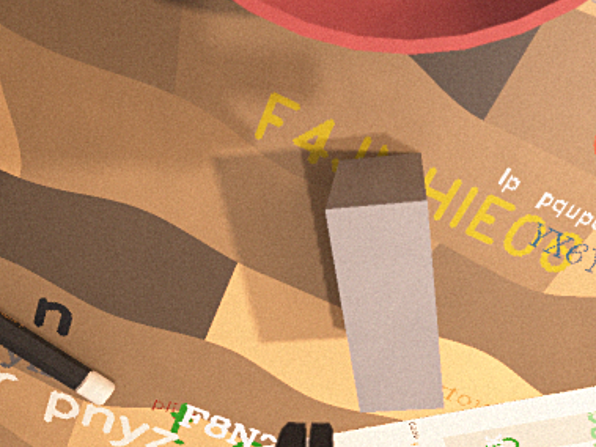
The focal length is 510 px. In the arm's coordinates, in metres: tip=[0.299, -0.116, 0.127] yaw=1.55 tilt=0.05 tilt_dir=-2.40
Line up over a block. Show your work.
Block: at (387, 280)
Spot straight below the gripper: (344, 243)
Offset right in the picture ≈ 0.011 m
Offset up in the picture ≈ -0.012 m
Picture right, in the arm's axes = (cos(yaw), sin(yaw)) = (cos(1.55), sin(1.55)) = (0.021, 1.000)
Picture up, in the arm's axes = (-sin(yaw), cos(yaw)) = (-1.000, 0.021)
Move = offset right × picture right + offset up × picture up = 0.011 × (0.021, 1.000) + (-0.012) × (-1.000, 0.021) = (0.012, 0.011) m
New position = tip + move = (0.299, -0.116) + (0.012, 0.011) = (0.311, -0.105) m
Length of the move = √(0.012² + 0.011²) = 0.016 m
Already lined up (within 0.02 m)? 0.016 < 0.02, so yes
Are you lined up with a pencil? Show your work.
Pencil: at (38, 351)
Spot straight below the gripper: (344, 243)
Offset right in the picture ≈ -0.121 m
Offset up in the picture ≈ -0.069 m
Picture right, in the arm's axes = (cos(yaw), sin(yaw)) = (cos(1.55), sin(1.55)) = (0.021, 1.000)
Picture up, in the arm's axes = (-sin(yaw), cos(yaw)) = (-1.000, 0.021)
Move = offset right × picture right + offset up × picture up = -0.121 × (0.021, 1.000) + (-0.069) × (-1.000, 0.021) = (0.066, -0.122) m
New position = tip + move = (0.299, -0.116) + (0.066, -0.122) = (0.365, -0.238) m
Length of the move = √(0.066² + (-0.122)²) = 0.139 m
Lined up (within 0.02 m)? 0.139 ≥ 0.02, so no
